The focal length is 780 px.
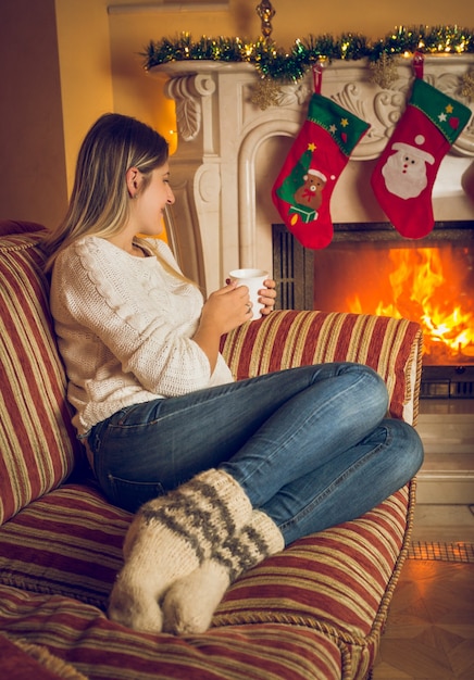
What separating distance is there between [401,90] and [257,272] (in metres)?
1.31

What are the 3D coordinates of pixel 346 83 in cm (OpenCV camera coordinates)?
(38, -90, 271)

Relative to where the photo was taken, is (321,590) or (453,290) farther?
(453,290)

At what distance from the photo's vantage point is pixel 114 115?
1.64 meters

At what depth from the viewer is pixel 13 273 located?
5.08ft

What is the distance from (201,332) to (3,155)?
1776 millimetres

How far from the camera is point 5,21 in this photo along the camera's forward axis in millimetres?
2893

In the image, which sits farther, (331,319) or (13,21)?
(13,21)

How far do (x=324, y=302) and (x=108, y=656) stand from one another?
2.32 meters

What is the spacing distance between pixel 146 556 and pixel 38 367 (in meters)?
0.53

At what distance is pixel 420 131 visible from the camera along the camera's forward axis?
267 cm

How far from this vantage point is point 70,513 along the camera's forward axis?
140 centimetres

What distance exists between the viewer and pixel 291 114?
2766 mm

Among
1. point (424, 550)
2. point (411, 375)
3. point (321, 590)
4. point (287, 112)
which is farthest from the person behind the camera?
point (287, 112)

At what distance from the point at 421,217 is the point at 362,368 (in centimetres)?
135

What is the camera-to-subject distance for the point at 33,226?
74.3 inches

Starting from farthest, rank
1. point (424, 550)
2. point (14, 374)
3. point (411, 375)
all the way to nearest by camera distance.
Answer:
1. point (424, 550)
2. point (411, 375)
3. point (14, 374)

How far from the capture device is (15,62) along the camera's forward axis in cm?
291

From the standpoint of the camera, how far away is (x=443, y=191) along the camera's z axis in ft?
9.65

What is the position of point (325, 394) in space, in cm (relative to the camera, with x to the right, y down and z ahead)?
(16, 10, 142)

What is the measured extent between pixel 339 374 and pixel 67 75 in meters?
1.85

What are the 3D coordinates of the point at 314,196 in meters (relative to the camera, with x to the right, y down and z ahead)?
(0.28, -0.51, 2.75)
